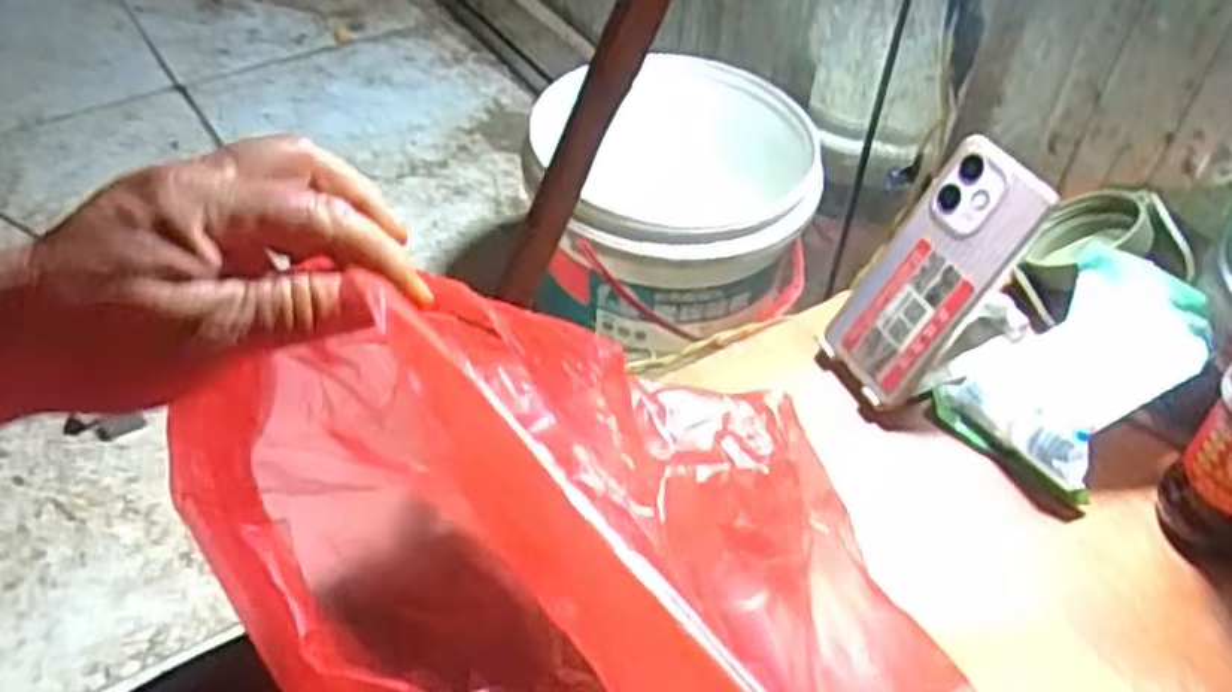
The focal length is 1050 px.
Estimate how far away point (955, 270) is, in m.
0.649
